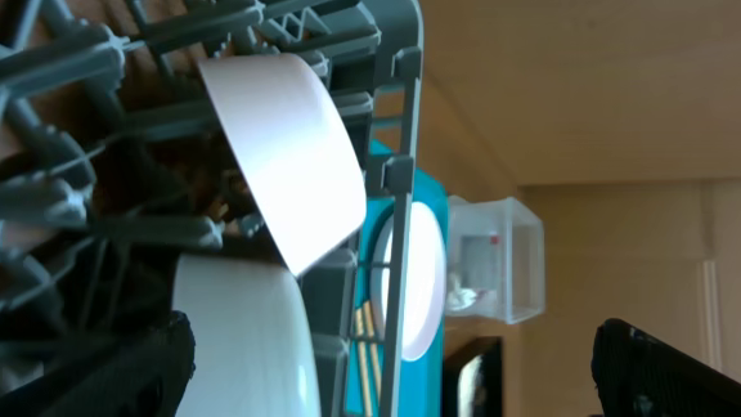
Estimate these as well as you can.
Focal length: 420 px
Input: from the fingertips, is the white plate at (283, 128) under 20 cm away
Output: yes
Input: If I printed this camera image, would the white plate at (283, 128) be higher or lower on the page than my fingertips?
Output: higher
